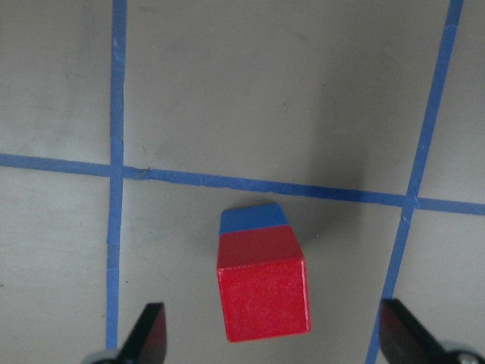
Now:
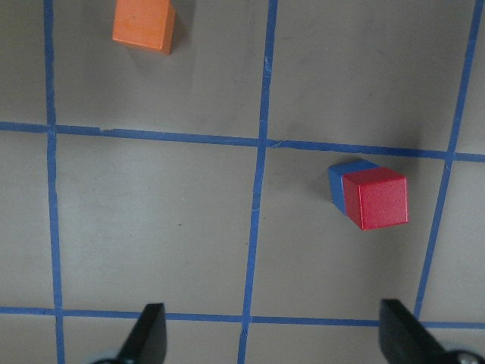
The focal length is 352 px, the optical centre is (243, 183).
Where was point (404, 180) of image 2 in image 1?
[301, 264]
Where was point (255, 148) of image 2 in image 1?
[106, 179]
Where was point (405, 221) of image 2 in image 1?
[305, 328]
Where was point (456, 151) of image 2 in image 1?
[420, 195]
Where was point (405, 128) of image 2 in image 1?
[341, 158]
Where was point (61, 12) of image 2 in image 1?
out of view
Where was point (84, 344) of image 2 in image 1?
out of view
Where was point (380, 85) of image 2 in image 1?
[300, 90]
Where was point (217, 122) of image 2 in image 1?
[44, 137]
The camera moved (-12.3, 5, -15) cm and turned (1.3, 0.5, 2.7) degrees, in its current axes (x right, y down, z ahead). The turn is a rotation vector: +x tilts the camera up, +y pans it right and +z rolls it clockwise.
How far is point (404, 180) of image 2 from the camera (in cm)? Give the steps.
Same point in image 1: (301, 264)
Lens distortion: small
With the camera's turn undone = (301, 264) rotated by (-1.3, -0.5, -2.7) degrees = (302, 270)
Disparity in x = 302 − 404 = -102 px
Pixels from centre = 302 − 243 = 59 px
Depth = (focal length × move right − pixels from centre × move ahead) / disparity = (352 × (-12.3) − 59 × (-15)) / (-102) = (-4329.6 − (-885)) / (-102) = -3444.6 / (-102) = 33.8 cm
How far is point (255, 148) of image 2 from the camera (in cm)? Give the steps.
Same point in image 1: (106, 179)
Lens distortion: small
With the camera's turn undone = (106, 179) rotated by (-1.3, -0.5, -2.7) degrees = (103, 194)
Disparity in x = 103 − 255 = -152 px
Pixels from centre = 103 − 243 = -140 px
Depth = (focal length × move right − pixels from centre × move ahead) / disparity = (352 × (-12.3) − (-140) × (-15)) / (-152) = (-4329.6 − 2100) / (-152) = -6429.6 / (-152) = 42.3 cm
